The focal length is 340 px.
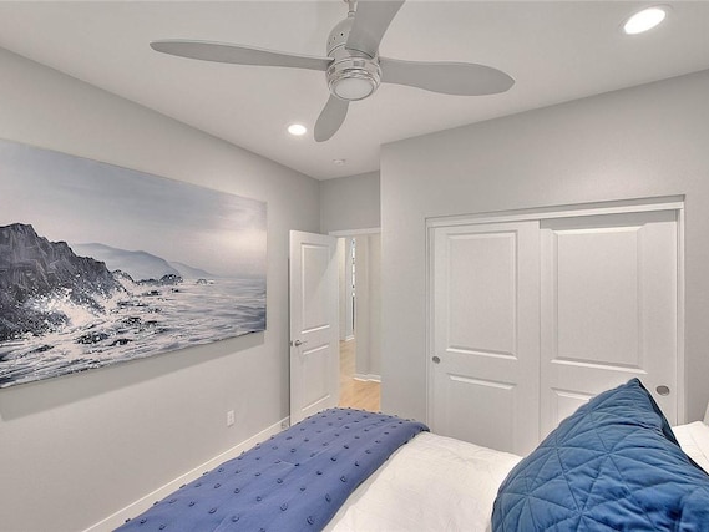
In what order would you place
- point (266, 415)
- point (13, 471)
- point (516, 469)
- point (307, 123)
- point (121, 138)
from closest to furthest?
point (516, 469)
point (13, 471)
point (121, 138)
point (307, 123)
point (266, 415)

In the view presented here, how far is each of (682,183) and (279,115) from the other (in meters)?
2.41

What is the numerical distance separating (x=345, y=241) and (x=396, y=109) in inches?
162

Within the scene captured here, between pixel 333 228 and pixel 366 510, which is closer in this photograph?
pixel 366 510

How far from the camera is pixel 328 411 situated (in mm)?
2107

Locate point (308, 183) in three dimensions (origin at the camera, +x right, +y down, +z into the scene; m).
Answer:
(-0.52, -0.91, 3.72)

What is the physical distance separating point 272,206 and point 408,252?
137 centimetres

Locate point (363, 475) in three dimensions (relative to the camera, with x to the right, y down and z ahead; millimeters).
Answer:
(33, 872, 1410)

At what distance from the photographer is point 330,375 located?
3.77 metres

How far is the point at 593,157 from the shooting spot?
2160 mm

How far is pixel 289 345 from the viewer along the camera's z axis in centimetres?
332

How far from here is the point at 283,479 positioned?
135 cm

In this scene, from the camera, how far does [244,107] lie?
2.17 metres

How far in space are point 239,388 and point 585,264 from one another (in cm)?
271

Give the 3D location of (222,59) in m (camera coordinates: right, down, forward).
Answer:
(-0.46, -0.72, 1.15)

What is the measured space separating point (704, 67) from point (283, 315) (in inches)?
130

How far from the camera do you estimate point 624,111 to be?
6.83 feet

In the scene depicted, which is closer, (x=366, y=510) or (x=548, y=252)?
(x=366, y=510)

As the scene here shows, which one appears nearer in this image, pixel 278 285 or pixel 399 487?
pixel 399 487

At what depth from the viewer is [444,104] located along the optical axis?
2210 mm

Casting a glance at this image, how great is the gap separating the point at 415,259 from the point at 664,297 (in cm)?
149

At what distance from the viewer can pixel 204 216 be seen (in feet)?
8.20

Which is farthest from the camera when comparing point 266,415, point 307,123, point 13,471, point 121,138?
point 266,415
